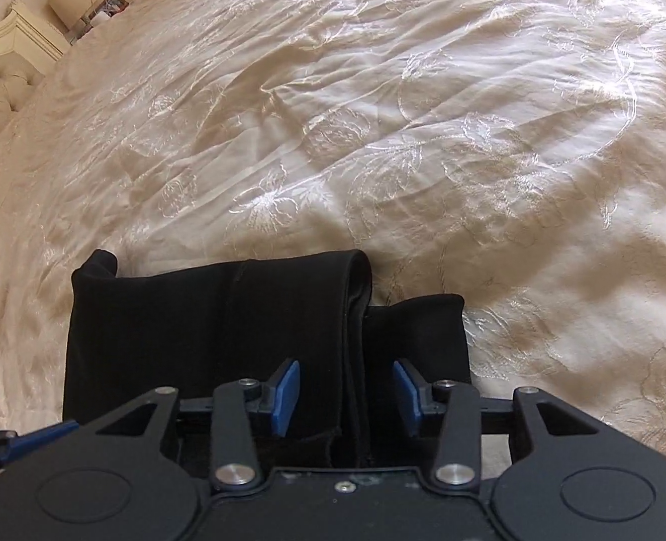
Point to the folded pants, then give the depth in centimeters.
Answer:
(216, 333), 18.5 centimeters

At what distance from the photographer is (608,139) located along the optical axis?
0.519ft

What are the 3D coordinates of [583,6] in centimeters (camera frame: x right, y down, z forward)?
(21.1, -23.0, 20.3)

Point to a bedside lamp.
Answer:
(68,4)

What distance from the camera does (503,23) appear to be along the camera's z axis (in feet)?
0.742

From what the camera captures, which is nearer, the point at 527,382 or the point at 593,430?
the point at 593,430

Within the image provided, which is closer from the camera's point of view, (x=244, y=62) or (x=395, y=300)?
(x=395, y=300)

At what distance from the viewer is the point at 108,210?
0.366 meters

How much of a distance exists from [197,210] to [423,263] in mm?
195

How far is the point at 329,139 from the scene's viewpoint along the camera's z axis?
25.6 cm

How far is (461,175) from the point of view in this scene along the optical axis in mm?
195

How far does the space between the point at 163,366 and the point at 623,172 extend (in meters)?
0.275

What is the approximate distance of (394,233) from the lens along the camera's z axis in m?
0.202

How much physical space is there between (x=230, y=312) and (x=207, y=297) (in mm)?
19

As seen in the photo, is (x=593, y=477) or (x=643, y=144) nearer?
(x=593, y=477)

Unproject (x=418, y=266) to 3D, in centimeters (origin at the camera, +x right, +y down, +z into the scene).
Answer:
(4.4, -0.2, 19.0)

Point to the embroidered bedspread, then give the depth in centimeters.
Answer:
(437, 147), 21.0 centimeters

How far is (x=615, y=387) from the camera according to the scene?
0.405 ft

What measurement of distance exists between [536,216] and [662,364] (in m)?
0.098

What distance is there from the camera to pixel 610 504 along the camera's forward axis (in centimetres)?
3.8
